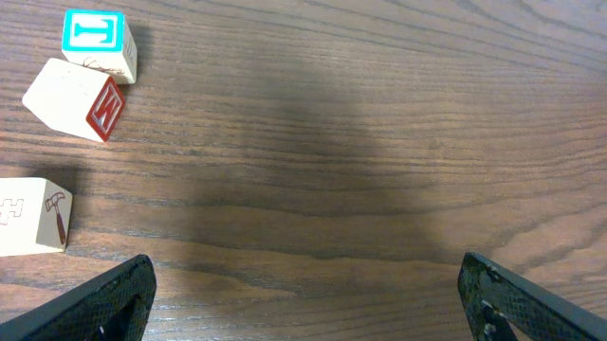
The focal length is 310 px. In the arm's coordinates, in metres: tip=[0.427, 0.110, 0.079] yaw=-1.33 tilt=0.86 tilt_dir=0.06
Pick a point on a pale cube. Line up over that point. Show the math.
Pale cube: at (74, 98)
Where the gripper would land: (268, 292)
Error right in the picture ≈ -0.108 m
Error up in the picture ≈ 0.088 m
Picture right, in the arm's axes = (cos(yaw), sin(yaw)) = (cos(-1.33), sin(-1.33)) = (0.238, -0.971)
Picture up, in the arm's axes = (-sin(yaw), cos(yaw)) = (0.971, 0.238)
Move = error right × picture right + error up × picture up = -0.108 × (0.238, -0.971) + 0.088 × (0.971, 0.238) = (0.060, 0.126) m
Goal = tip + move = (0.427, 0.110) + (0.060, 0.126) = (0.487, 0.236) m
Distance to move = √(0.060² + 0.126²) = 0.140 m
Lined up already (within 0.02 m)? 0.140 ≥ 0.02, so no
